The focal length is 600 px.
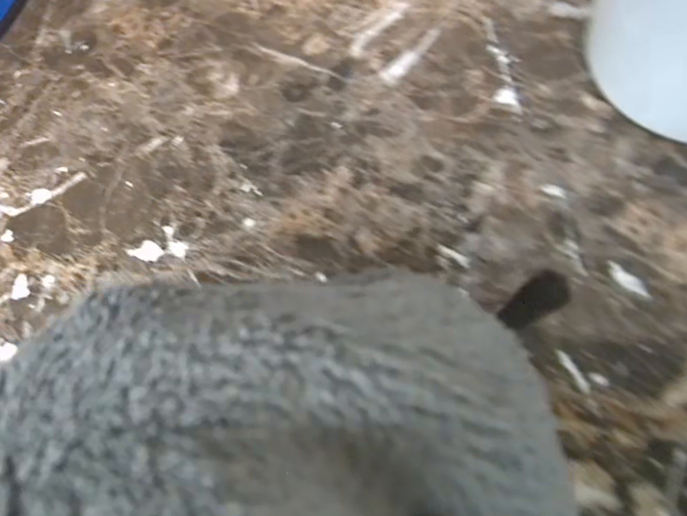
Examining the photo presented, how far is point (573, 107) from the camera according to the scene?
210 millimetres

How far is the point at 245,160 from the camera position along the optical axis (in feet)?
0.737

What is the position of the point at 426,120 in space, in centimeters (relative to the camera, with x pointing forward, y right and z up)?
(21.6, 2.5, 4.3)

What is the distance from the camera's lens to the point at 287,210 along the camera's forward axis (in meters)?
0.217

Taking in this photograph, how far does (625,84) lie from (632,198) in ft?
0.096

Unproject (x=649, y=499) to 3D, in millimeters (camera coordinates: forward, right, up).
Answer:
(183, 69, -54)

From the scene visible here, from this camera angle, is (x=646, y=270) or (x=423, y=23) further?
(x=423, y=23)

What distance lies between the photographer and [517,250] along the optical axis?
20.2 cm

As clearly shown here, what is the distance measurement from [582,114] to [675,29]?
0.147 feet

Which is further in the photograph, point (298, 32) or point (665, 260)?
point (298, 32)

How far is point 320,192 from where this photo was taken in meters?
0.217

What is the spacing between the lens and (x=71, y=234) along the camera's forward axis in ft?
0.755

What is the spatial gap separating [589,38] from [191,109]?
130mm

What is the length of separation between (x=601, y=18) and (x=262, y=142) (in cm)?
10.3

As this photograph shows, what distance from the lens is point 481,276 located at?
0.202 metres

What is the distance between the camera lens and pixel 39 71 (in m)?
0.256
